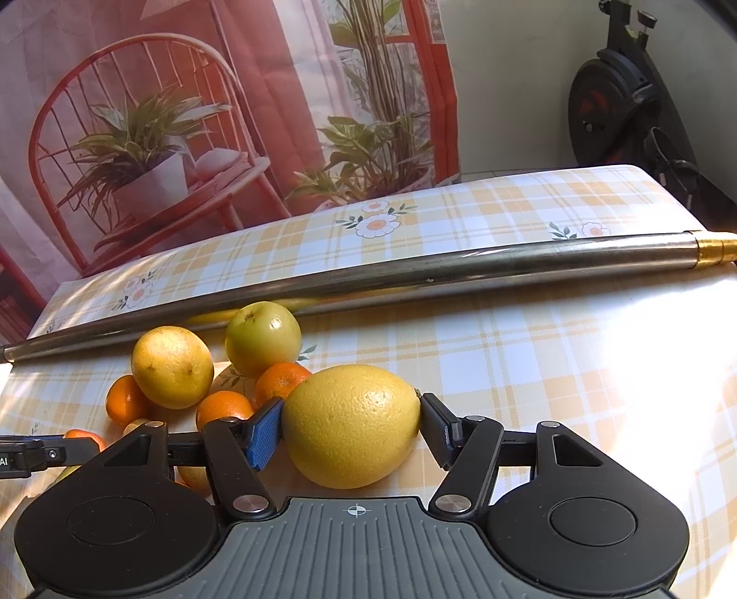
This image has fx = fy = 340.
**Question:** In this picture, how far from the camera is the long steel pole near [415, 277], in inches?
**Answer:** 8.0 inches

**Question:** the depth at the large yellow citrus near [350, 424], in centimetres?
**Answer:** 11.3 centimetres

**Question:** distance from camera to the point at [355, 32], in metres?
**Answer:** 0.500 metres

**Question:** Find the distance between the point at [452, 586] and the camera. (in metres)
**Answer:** 0.038 metres

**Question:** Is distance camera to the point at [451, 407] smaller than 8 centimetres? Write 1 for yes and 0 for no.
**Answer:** 0

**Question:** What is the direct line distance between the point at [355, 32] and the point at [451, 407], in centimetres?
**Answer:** 69.7 centimetres

